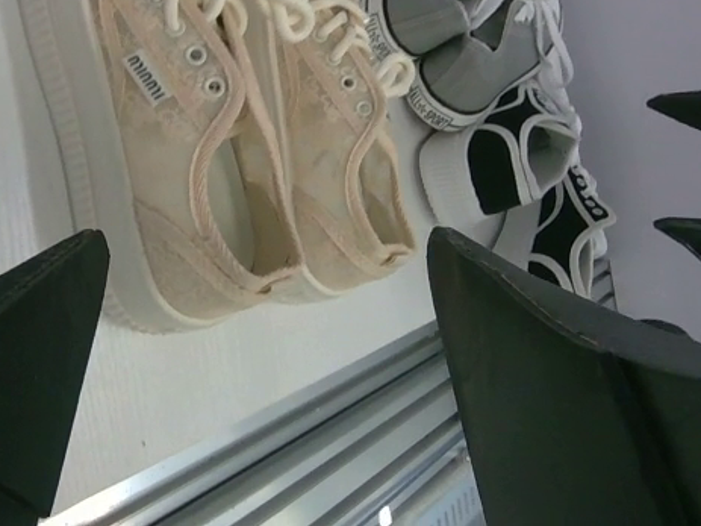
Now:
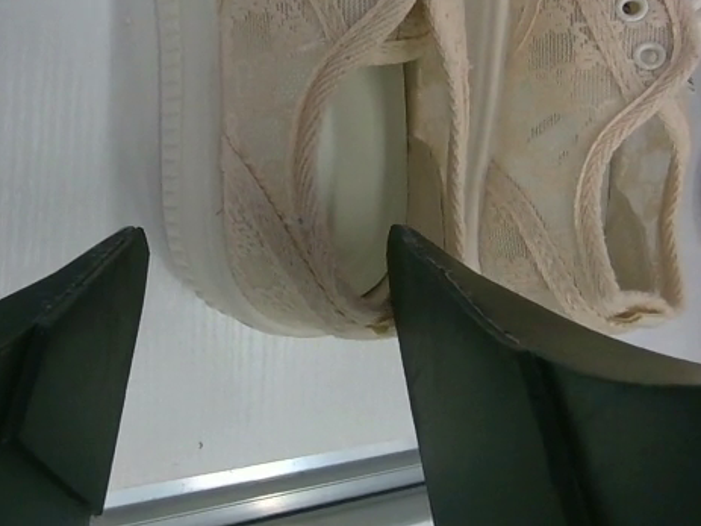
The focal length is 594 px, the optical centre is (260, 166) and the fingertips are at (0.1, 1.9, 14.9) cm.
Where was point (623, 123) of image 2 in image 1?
[360, 149]
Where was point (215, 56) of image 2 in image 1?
[121, 153]
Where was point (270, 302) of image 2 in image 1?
[191, 301]
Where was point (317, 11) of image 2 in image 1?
[190, 115]
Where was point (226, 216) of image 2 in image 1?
[150, 253]
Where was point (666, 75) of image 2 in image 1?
[375, 117]
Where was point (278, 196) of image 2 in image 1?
[189, 228]
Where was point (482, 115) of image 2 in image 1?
[282, 159]
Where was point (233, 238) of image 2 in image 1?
[160, 266]
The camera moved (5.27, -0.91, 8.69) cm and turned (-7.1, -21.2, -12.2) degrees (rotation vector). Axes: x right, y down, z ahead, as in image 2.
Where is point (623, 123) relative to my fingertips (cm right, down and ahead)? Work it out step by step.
In image 1: (360, 149)
Lens distortion: small
Without the rotation = (360, 149) rotated by (7.1, 21.2, 12.2) degrees = (625, 118)
Disparity in y = 118 - 123 = -5 px, too small to triangulate
Estimated depth ≈ 17.2 cm
Right of the camera = (x - centre x) · depth / focal length = (623 - 260) · 17.2 / 594 = 10.5 cm
Down from the camera = (y - centre y) · depth / focal length = (123 - 166) · 17.2 / 594 = -1.2 cm
Offset = (right, down, depth) - fingertips = (10.5, -1.2, 17.2) - (0.1, 1.9, 14.9) = (10.4, -3.1, 2.3) cm
Between the fingers? no
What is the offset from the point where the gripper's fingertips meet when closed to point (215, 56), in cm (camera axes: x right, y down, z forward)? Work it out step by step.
In image 1: (121, 153)
Lens distortion: small
Without the rotation = (121, 153) rotated by (7.1, 21.2, 12.2) degrees = (356, 74)
Disparity in x = 356 - 215 = 141 px
Pixels from centre = 356 - 260 = 96 px
Depth = (focal length · move right - pixels from centre · move ahead) / disparity = (594 · 5.27 - 96 · 8.69) / 141 = (3130.38 - 834.24) / 141 = 2296.14 / 141 = 16.3 cm
Right of the camera = (x - centre x) · depth / focal length = (215 - 260) · 16.3 / 594 = -1.2 cm
Down from the camera = (y - centre y) · depth / focal length = (56 - 166) · 16.3 / 594 = -3.0 cm
Offset = (right, down, depth) - fingertips = (-1.2, -3.0, 16.3) - (0.1, 1.9, 14.9) = (-1.3, -4.9, 1.4) cm
Between the fingers? no
